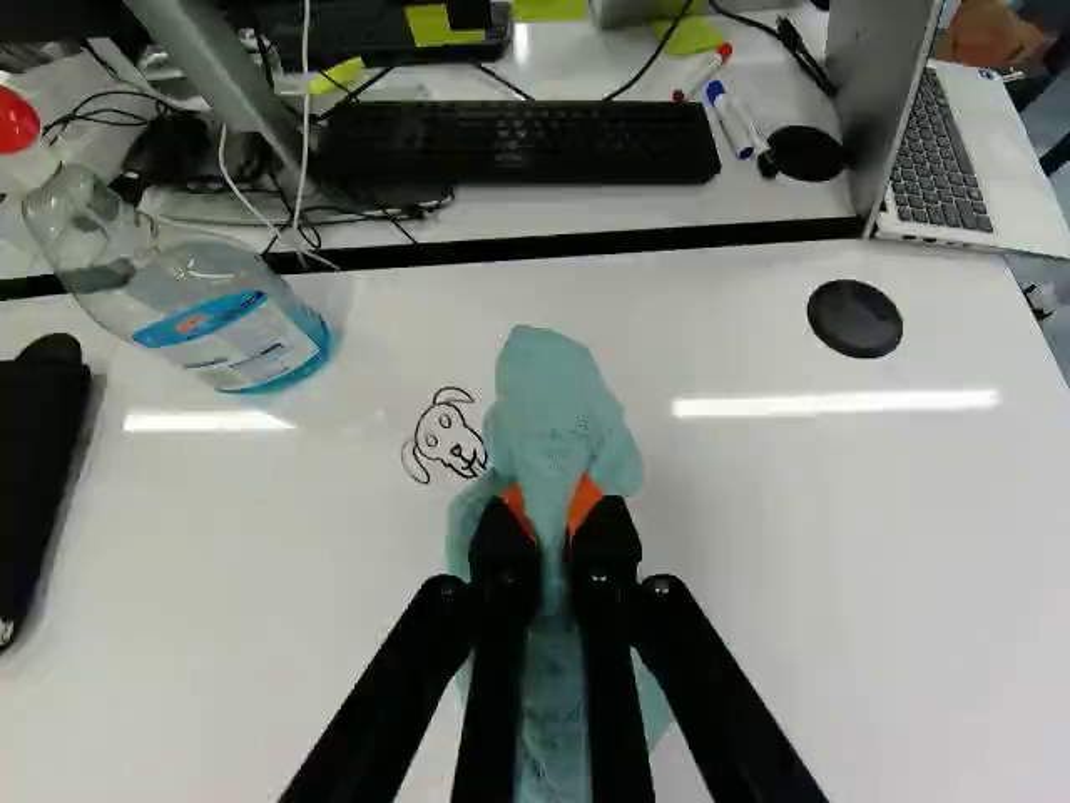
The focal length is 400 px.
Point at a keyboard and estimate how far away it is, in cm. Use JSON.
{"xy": [458, 141], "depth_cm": 43.4}
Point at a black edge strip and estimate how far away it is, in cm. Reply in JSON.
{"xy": [771, 233], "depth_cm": 43.0}
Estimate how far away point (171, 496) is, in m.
0.350
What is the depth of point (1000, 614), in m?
0.302
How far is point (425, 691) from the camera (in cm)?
10.6
